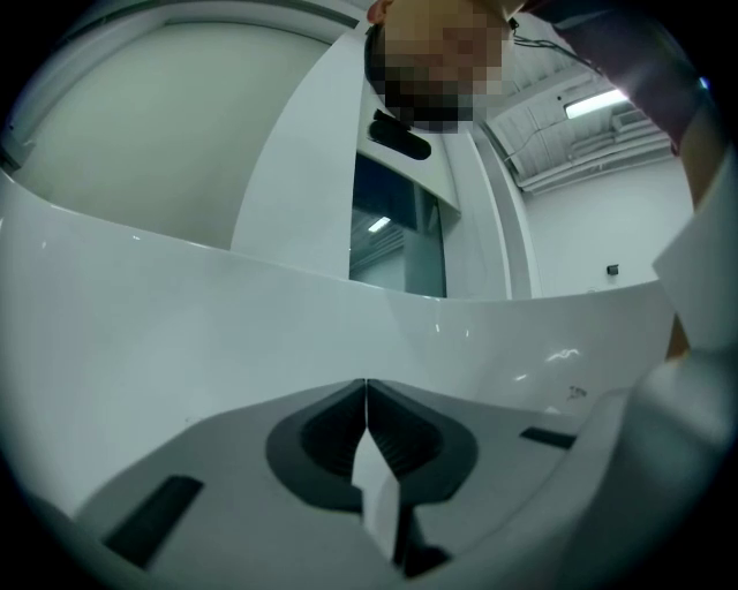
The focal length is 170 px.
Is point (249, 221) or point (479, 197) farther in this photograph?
point (479, 197)

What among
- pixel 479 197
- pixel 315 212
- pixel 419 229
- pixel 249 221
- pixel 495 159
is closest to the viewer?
pixel 249 221

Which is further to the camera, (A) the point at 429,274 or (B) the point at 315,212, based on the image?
(A) the point at 429,274

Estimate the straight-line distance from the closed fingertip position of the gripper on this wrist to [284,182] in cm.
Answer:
35.3

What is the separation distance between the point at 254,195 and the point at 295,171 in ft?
0.330

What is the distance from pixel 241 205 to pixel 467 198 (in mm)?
1282

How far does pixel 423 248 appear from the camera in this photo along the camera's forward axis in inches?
47.88

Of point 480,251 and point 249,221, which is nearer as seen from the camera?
point 249,221

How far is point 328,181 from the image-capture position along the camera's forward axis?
322 millimetres

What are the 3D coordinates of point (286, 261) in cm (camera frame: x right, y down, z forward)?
(-13.7, -5.9, 26.6)

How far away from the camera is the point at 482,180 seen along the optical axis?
92.9cm

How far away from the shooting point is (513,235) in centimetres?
152.0

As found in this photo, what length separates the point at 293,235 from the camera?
27.6cm

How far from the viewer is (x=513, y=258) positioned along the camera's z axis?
4.976 ft

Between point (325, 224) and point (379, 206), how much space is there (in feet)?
2.897

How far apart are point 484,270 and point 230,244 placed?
1152 millimetres

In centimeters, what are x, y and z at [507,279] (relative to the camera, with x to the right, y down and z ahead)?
(80.5, -10.1, 85.9)

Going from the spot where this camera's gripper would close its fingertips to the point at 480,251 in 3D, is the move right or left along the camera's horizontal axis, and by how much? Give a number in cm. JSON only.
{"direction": "right", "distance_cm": 67.3}

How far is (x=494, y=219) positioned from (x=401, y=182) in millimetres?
665

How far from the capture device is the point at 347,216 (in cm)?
34.1

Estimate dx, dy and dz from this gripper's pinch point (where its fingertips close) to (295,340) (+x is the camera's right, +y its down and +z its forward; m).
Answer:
(-0.112, 0.008, 0.120)

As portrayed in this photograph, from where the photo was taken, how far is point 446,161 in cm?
103.6

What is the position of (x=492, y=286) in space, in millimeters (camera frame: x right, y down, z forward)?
(716, -61, 890)

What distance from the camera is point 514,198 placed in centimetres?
165.2

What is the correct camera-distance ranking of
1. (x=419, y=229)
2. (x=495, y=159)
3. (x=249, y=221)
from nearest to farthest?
(x=249, y=221), (x=419, y=229), (x=495, y=159)

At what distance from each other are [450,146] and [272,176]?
60.17 inches
